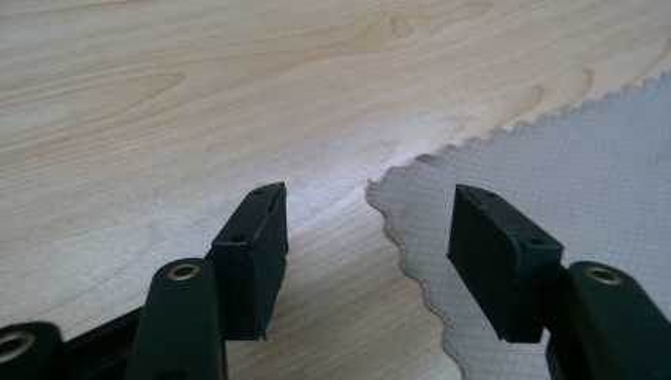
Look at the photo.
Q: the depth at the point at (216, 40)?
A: about 153 millimetres
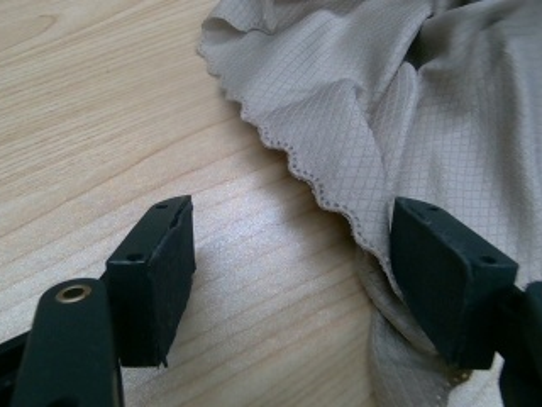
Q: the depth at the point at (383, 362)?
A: about 86 millimetres
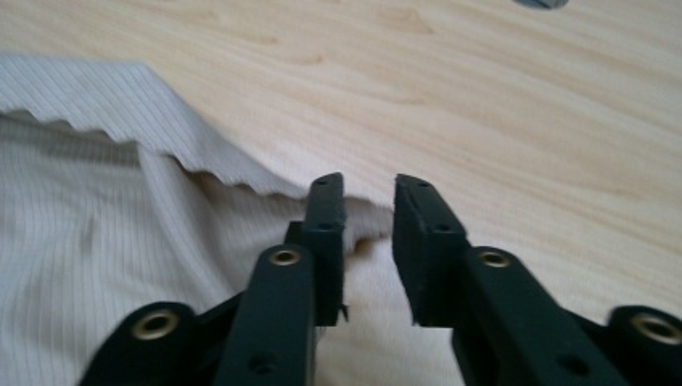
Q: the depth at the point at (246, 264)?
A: about 121 millimetres
